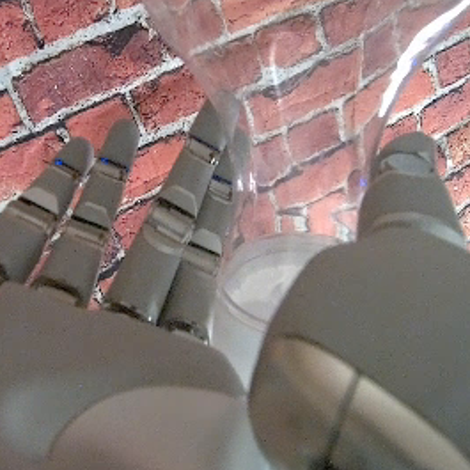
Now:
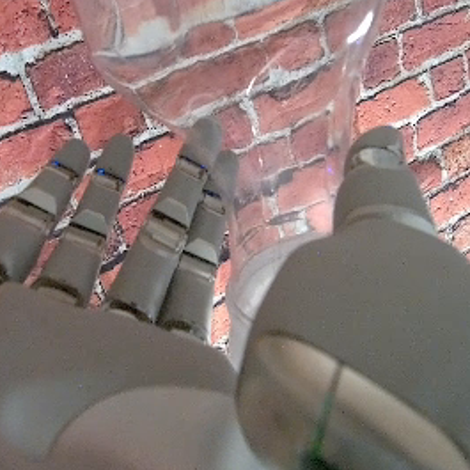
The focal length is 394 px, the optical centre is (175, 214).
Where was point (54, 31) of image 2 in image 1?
[39, 41]
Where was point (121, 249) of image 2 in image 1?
[119, 256]
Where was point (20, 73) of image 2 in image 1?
[7, 87]
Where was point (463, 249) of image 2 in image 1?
out of view
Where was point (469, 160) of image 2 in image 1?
out of view
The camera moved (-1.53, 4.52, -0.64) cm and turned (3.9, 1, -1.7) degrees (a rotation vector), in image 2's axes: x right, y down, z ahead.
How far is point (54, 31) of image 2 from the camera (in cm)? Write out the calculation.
In image 1: (39, 41)
Lens distortion: small, but non-square pixels can throw off triangulation
Depth by eye ≈ 48.2 cm
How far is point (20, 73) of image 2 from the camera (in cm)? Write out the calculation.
In image 1: (7, 87)
Lens distortion: small, but non-square pixels can throw off triangulation
Depth by eye ≈ 48.0 cm
